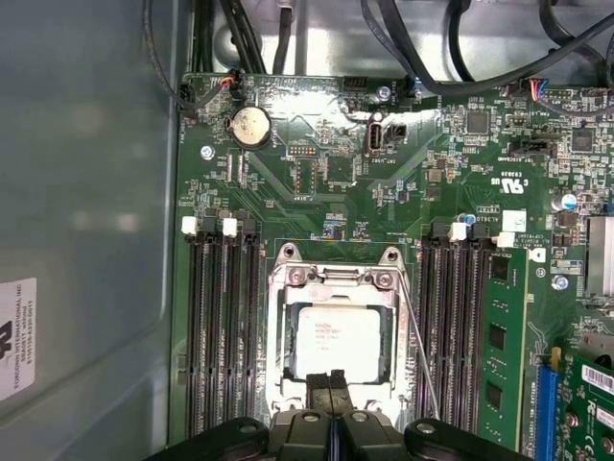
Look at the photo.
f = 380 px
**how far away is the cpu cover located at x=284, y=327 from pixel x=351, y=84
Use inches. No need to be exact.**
That's roughly 5 inches.

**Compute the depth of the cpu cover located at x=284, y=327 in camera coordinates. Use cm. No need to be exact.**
The camera is 20 centimeters from the cpu cover located at x=284, y=327.

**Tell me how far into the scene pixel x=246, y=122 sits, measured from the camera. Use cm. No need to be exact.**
Somewhere near 20 centimeters.

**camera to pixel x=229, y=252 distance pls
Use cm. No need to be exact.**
20 centimeters or so.

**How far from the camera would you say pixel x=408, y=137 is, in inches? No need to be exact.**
8 inches, roughly.

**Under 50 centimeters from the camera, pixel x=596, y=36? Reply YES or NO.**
YES.

